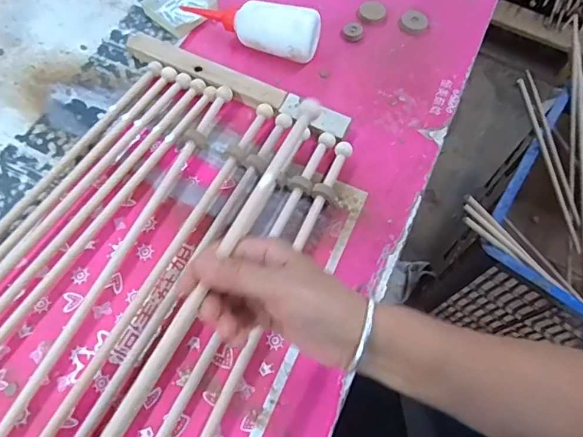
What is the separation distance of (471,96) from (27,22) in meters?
1.127

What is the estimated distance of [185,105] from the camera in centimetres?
53.3

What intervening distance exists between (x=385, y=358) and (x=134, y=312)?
0.805ft

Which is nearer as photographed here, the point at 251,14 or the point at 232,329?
the point at 232,329

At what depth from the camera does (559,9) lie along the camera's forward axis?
1299mm

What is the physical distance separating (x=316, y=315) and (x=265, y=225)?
7.21 inches

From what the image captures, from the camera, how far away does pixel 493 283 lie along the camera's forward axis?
2.709 ft

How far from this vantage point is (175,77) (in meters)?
0.547

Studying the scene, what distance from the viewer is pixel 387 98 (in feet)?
1.838

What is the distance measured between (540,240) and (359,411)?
0.961m

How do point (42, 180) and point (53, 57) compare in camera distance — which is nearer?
point (42, 180)

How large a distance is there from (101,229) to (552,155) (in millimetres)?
783

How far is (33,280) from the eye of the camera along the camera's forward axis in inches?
17.83

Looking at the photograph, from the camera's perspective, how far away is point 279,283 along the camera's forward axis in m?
0.318

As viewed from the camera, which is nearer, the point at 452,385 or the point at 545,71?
the point at 452,385

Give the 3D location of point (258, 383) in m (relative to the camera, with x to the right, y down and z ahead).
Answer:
(-0.029, 0.148, 0.422)

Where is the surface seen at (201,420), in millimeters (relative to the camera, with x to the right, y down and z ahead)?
(-78, 174, 407)

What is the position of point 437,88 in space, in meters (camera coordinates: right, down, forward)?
(0.181, -0.161, 0.567)

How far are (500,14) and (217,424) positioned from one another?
1.421 metres

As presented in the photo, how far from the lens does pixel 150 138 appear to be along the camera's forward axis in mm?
518

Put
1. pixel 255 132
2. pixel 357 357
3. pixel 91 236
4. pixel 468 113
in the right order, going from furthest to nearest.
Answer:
pixel 468 113, pixel 255 132, pixel 91 236, pixel 357 357

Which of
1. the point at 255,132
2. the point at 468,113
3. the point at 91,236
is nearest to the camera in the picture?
the point at 91,236

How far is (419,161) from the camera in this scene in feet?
1.728
